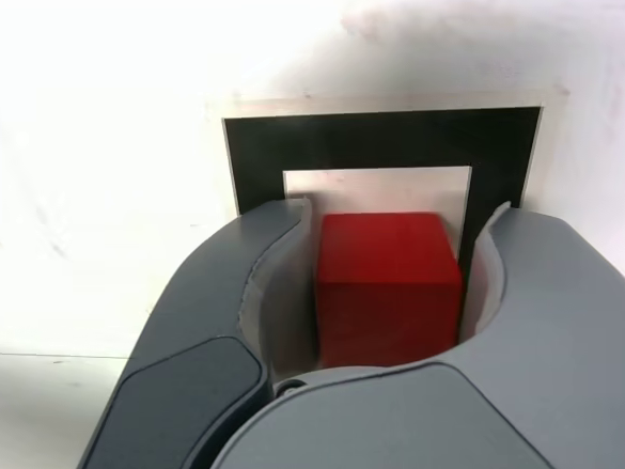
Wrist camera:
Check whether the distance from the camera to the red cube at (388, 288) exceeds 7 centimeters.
Yes.
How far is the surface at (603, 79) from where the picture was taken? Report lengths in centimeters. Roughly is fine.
Its depth is about 12 centimeters.
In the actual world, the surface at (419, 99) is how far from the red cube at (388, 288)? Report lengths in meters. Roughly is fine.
Around 0.06 meters, point to point.
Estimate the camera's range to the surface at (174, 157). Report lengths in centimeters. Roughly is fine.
The camera is 14 centimeters from the surface at (174, 157).
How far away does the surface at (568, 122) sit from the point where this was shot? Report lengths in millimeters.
Depth: 127 millimeters.
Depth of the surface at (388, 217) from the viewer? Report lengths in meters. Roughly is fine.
0.14 meters from the camera.
